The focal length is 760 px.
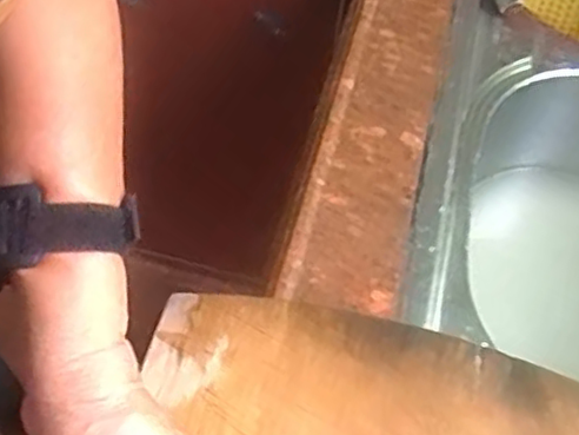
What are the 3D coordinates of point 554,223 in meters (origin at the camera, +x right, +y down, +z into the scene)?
(0.248, 0.005, 0.709)

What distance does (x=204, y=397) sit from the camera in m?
0.394

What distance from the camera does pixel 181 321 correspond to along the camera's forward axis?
0.414 m

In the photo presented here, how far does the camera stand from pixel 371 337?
417 mm

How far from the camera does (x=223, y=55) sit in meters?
0.825

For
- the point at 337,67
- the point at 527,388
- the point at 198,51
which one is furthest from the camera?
the point at 198,51

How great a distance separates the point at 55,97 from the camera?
320 mm

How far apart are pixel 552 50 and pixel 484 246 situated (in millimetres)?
203

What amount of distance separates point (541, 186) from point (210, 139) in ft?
1.198

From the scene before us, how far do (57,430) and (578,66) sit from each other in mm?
509

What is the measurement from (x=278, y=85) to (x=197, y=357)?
469 mm

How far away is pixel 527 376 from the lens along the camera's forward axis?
0.412 m

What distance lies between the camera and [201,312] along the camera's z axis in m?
0.415

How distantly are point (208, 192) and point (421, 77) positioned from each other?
0.356 meters

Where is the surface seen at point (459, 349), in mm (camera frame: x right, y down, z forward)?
(92, 72, 414)

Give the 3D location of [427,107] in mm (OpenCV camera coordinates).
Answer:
(103, -82, 564)

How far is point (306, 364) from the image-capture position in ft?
1.335

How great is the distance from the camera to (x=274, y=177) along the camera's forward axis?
2.758 feet

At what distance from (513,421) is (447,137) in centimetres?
22.5

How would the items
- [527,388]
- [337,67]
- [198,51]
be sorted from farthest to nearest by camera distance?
[198,51]
[337,67]
[527,388]

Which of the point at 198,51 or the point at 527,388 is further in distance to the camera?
the point at 198,51
